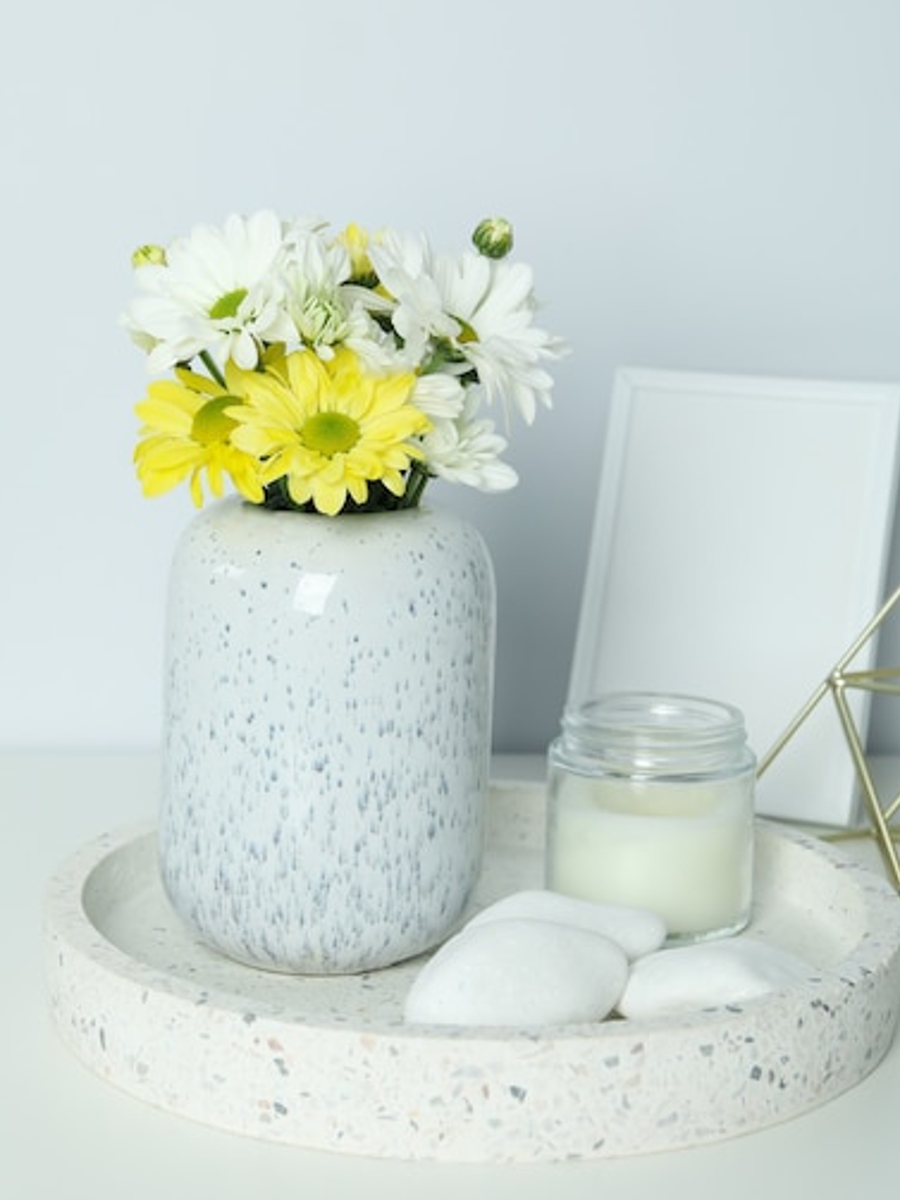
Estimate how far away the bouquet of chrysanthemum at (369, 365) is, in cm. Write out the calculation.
Endpoints: (135, 340), (559, 343)
Real size ≈ 17.9 cm
Size in the image = √((559 − 135)² + (343 − 340)²) = 424 px
Focal length ≈ 1940 px
Depth = focal length × real size / size in the image = 1940 × 17.9 / 424 = 81.9 cm
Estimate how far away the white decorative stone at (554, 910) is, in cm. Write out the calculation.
Endpoints: (486, 907), (667, 939)
Real size ≈ 7.7 cm
Size in the image = √((667 − 486)² + (939 − 907)²) = 184 px
Depth = focal length × real size / size in the image = 1940 × 7.7 / 184 = 81.2 cm
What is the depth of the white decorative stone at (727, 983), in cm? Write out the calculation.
Endpoints: (620, 999), (813, 971)
Real size ≈ 7.6 cm
Size in the image = √((813 − 620)² + (999 − 971)²) = 195 px
Depth = focal length × real size / size in the image = 1940 × 7.6 / 195 = 75.6 cm
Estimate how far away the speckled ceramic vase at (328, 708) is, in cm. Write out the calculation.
Endpoints: (328, 518), (328, 975)
Real size ≈ 19.3 cm
Size in the image = 975 − 518 = 457 px
Depth = focal length × real size / size in the image = 1940 × 19.3 / 457 = 81.9 cm
